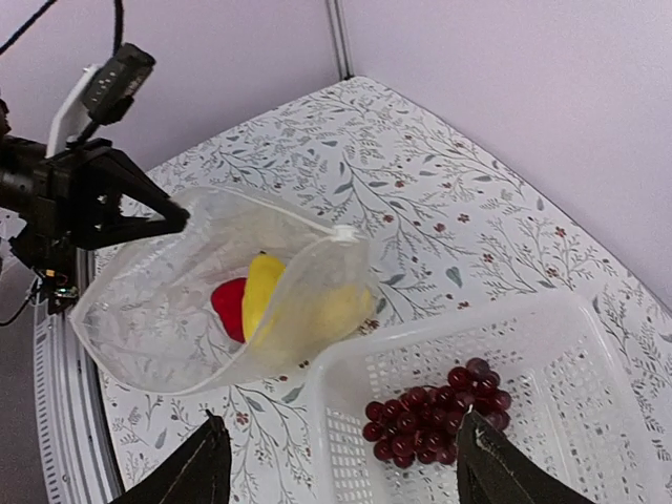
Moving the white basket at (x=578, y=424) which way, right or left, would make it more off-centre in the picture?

right

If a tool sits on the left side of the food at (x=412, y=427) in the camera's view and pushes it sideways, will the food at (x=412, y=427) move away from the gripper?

yes

